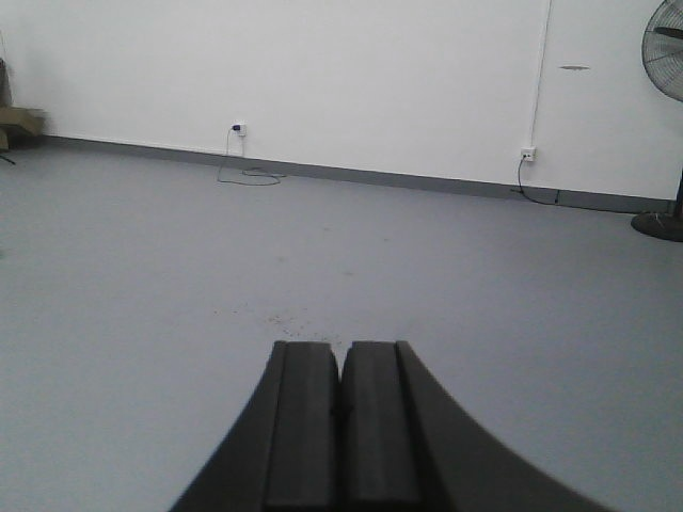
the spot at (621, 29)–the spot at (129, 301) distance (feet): 9.3
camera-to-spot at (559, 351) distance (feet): 5.9
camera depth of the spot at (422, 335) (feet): 6.1
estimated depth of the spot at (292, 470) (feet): 0.3
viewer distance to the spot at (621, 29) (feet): 9.5
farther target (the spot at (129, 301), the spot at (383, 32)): spot at (383, 32)
